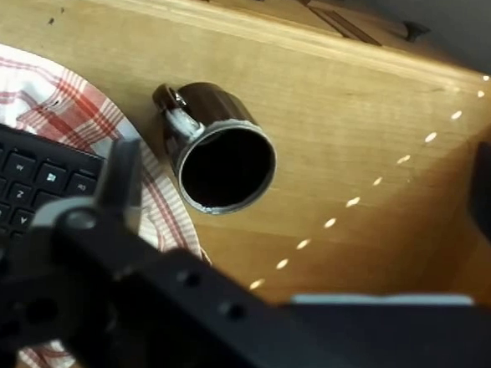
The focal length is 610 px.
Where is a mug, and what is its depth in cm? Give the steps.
Location: (226, 175)
Endpoints: (197, 83), (240, 209)
Size in pixels = √((240 − 197)² + (209 − 83)²) = 133 px
True size ≈ 10.2 cm
Depth = focal length × true size / size in pixels = 610 × 10.2 / 133 = 46.8 cm
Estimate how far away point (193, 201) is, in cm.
44.1
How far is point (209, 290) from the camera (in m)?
0.088
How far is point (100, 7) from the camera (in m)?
0.448
